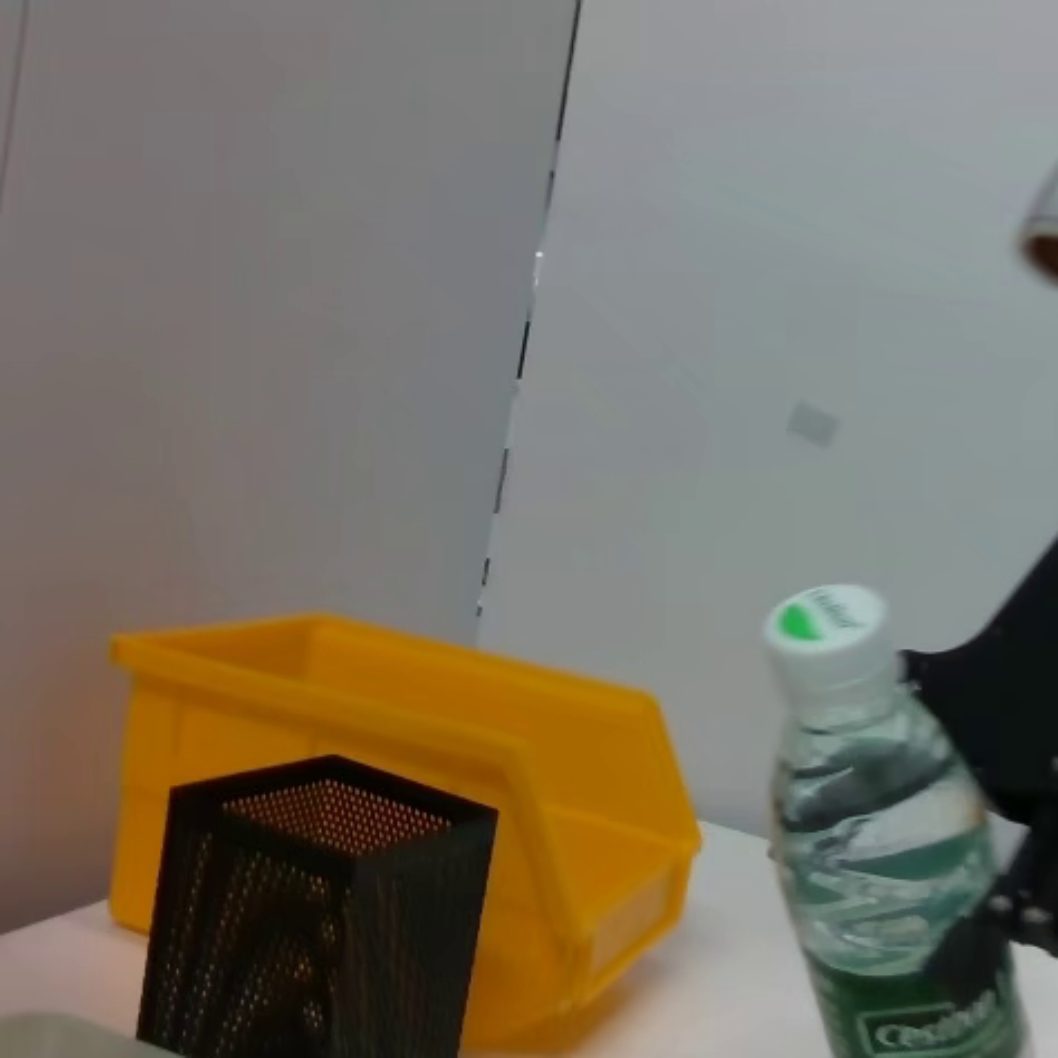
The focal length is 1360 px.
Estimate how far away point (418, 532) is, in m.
0.816
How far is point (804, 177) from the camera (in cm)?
84.5
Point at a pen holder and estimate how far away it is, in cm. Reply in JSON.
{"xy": [320, 880], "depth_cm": 38.1}
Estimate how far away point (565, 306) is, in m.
0.878
